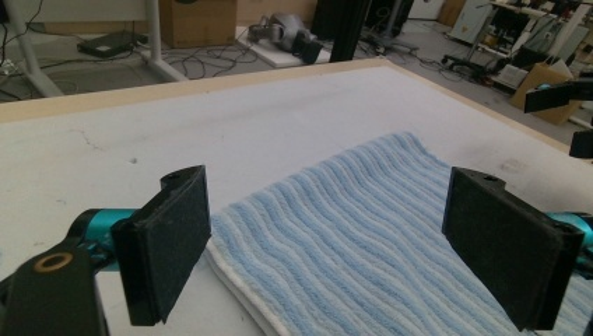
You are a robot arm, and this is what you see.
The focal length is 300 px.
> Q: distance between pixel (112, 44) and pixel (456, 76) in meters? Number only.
2.99
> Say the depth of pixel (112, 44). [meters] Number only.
1.86
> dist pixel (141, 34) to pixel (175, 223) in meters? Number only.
2.37
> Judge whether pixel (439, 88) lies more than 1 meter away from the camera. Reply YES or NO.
NO
